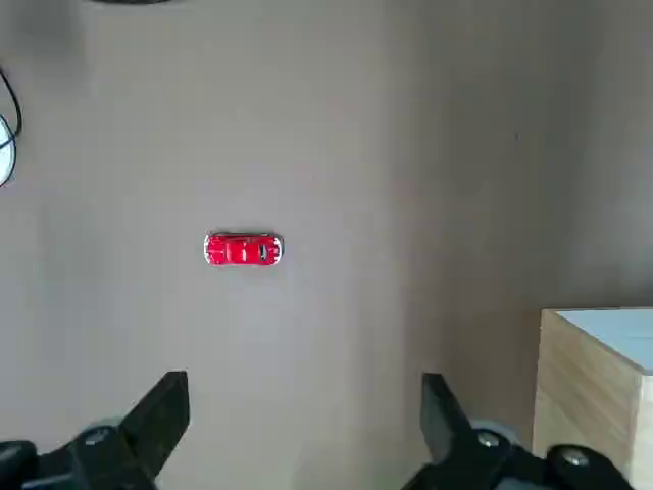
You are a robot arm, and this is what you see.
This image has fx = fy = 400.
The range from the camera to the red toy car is 58.2 centimetres.
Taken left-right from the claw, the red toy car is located 12.2 centimetres left.
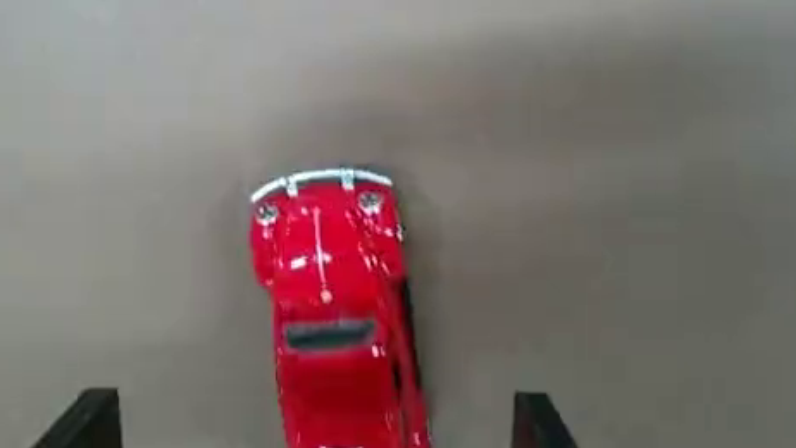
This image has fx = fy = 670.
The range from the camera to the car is 18.6 centimetres.
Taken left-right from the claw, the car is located 0.1 centimetres right.
